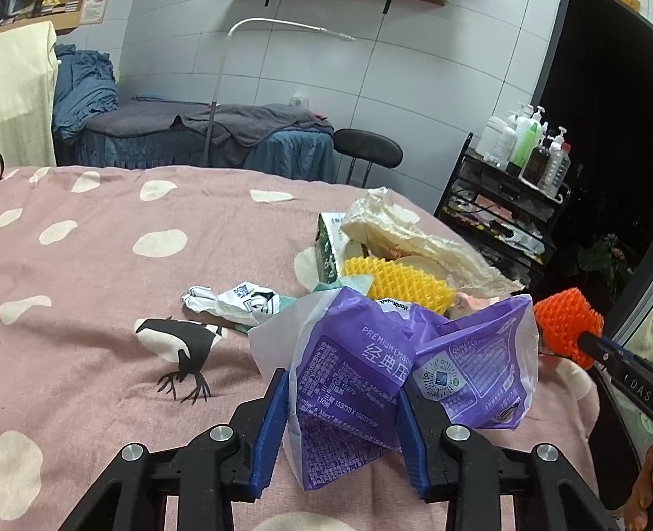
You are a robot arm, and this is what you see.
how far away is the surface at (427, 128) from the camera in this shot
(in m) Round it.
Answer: Around 1.2 m.
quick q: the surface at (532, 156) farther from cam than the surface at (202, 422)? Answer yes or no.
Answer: Yes.
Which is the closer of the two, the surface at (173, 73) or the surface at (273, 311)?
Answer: The surface at (273, 311), it seems.
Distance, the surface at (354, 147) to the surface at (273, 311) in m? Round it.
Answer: Around 1.2 m.
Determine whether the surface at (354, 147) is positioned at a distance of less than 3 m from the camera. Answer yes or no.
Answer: Yes.
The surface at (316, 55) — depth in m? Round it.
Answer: Approximately 1.3 m.
